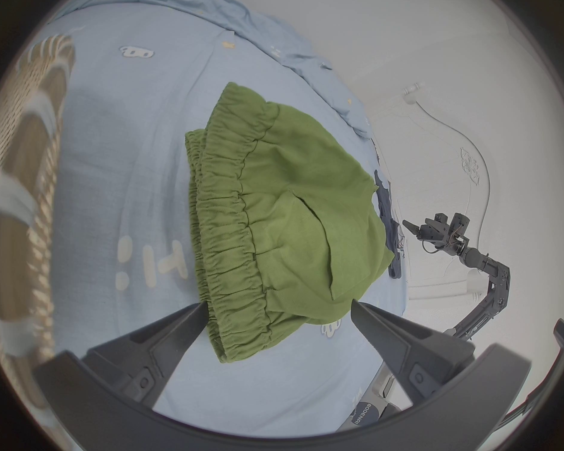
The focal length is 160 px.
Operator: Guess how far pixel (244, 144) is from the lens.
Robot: 86 mm
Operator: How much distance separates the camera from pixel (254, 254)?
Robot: 92 mm
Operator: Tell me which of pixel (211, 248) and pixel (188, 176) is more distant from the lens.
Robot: Pixel (188, 176)
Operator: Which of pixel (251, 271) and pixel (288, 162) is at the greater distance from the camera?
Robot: Pixel (288, 162)
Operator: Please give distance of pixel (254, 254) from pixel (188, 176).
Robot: 84 mm
